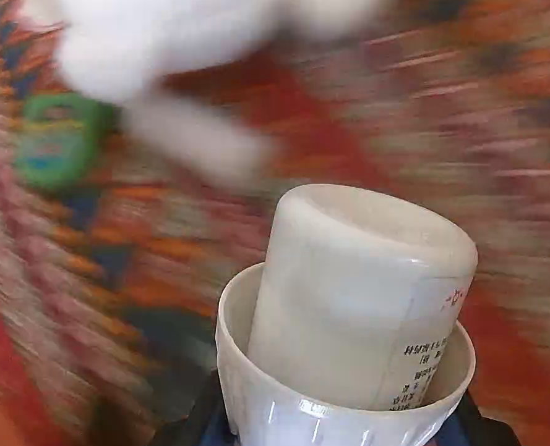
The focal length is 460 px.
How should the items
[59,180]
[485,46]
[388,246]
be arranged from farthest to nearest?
1. [59,180]
2. [485,46]
3. [388,246]

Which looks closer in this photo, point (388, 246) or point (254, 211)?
point (388, 246)

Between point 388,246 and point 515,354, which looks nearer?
point 388,246

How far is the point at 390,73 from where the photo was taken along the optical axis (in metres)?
0.214

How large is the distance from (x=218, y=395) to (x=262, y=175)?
138 mm

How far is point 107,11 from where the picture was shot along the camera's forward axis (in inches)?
6.81

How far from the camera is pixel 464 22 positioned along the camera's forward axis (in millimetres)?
212

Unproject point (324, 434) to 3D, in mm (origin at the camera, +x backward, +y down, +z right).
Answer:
(-70, 35, 7)

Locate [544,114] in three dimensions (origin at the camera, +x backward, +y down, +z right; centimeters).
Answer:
(-19.0, -5.5, 12.7)

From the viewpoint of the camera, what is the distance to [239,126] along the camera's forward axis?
8.88 inches

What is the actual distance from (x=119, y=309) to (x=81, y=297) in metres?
0.026

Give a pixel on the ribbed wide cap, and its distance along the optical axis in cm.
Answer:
(321, 435), 7.0 cm

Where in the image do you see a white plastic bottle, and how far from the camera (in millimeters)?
(358, 287), 70 millimeters

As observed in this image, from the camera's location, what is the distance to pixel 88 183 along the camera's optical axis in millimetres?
240

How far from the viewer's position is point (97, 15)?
17.4 cm

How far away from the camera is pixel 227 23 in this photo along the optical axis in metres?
0.184

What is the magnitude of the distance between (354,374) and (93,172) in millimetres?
209

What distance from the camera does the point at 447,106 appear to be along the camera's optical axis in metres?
0.203
